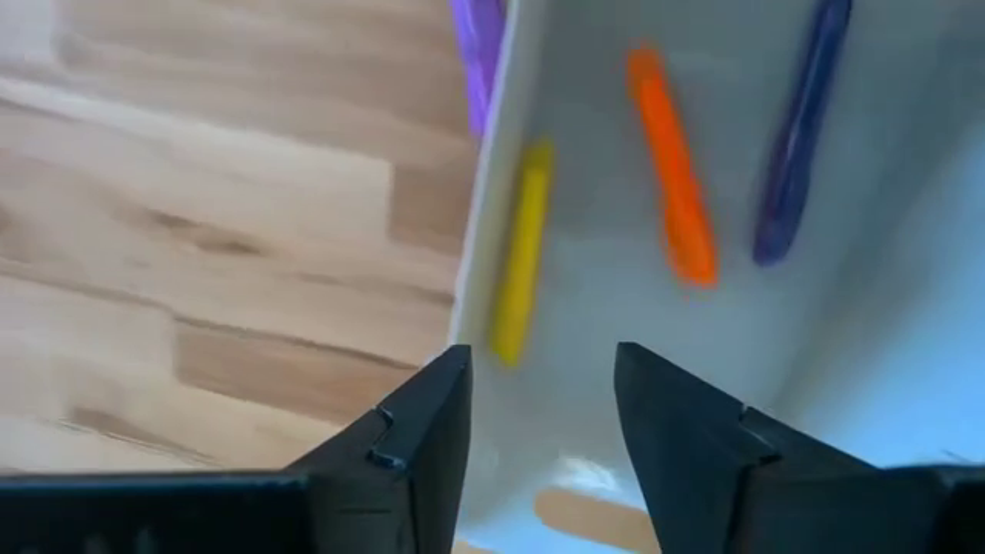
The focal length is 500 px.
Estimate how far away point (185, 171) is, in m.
0.21
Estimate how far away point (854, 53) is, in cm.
16.4
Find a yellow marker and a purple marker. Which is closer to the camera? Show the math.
Yellow marker: pixel (517, 293), depth ≈ 20.4 cm
Purple marker: pixel (480, 22), depth ≈ 17.1 cm
Depths: 17.1 < 20.4
Closer: purple marker
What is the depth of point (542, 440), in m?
0.23
